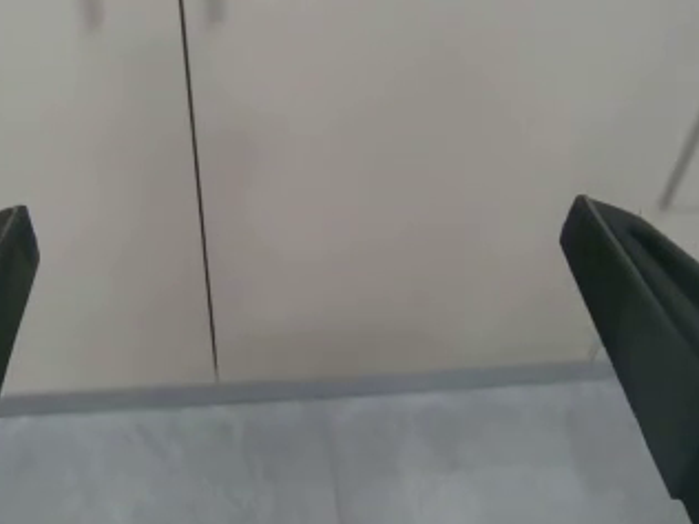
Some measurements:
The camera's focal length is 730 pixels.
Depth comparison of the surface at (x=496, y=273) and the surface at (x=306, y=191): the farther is the surface at (x=496, y=273).
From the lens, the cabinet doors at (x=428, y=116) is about 21.6 inches away.
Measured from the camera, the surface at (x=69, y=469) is 29.7 inches away.
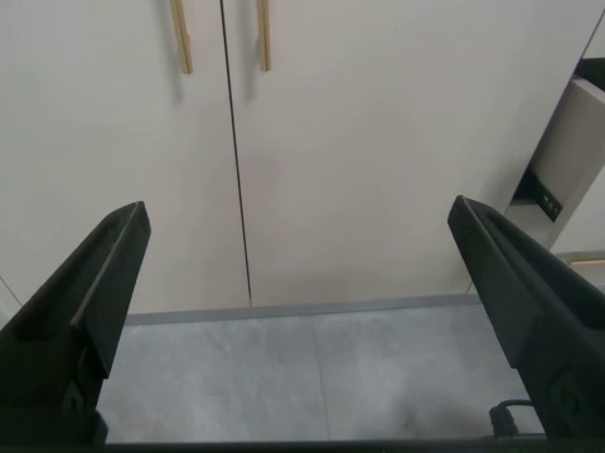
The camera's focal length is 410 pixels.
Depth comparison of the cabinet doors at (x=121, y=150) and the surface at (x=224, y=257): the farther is the surface at (x=224, y=257).
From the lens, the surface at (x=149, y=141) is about 18.6 inches away.
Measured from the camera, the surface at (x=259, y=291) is 27.5 inches away.
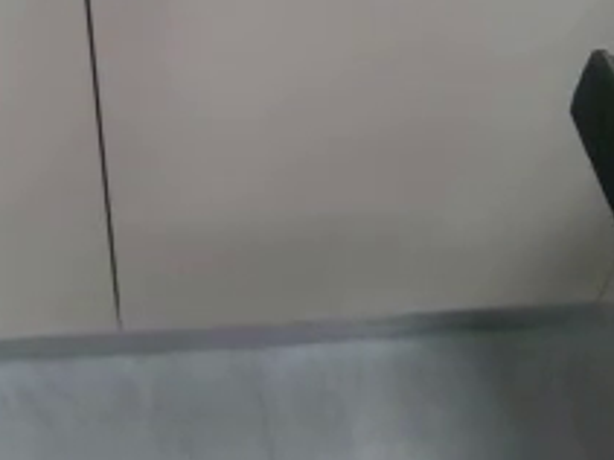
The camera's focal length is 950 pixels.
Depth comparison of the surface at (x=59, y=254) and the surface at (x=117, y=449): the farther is the surface at (x=117, y=449).
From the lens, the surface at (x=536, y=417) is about 34.4 inches away.
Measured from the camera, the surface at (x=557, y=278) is 31.7 inches away.
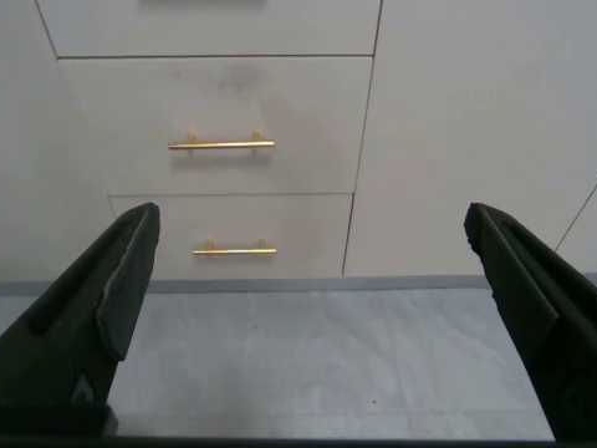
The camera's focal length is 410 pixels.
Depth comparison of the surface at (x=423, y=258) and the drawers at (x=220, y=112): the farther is the surface at (x=423, y=258).
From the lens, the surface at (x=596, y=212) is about 29.8 inches away.
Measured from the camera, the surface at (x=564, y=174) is 27.1 inches away.
